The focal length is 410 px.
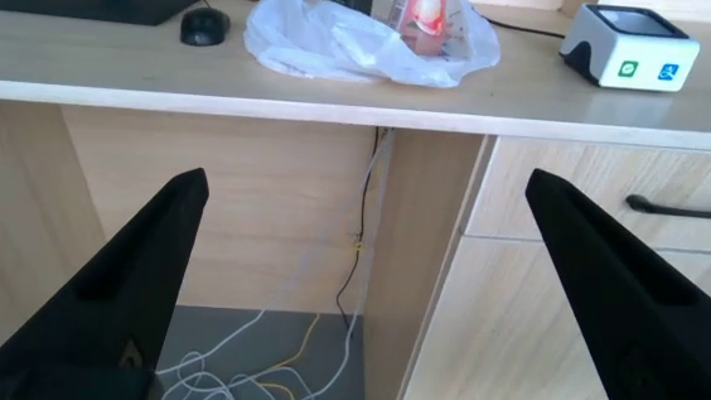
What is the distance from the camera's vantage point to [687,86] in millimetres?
521

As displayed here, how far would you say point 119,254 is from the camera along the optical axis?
8.6 centimetres

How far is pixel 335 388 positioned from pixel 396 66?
991mm

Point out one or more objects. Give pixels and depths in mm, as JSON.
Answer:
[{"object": "scanner", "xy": [630, 49], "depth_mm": 456}, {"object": "bag", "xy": [353, 46], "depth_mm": 371}]

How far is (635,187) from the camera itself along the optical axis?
1.486 feet

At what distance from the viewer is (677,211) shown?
45.5 centimetres

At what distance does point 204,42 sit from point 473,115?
0.317m

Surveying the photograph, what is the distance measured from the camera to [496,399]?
0.714m

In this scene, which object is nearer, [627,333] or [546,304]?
[627,333]

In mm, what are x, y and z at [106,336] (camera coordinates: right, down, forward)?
(-44, 24, 71)

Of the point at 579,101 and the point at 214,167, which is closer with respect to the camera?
the point at 579,101

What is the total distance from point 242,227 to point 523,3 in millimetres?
818

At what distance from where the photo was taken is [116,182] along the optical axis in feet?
3.201

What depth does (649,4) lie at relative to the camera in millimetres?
827

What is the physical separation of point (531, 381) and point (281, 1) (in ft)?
2.217

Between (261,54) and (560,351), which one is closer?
(261,54)

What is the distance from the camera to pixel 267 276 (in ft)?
3.925

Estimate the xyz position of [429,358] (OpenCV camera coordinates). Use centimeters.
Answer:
(11.1, 24.5, 63.5)
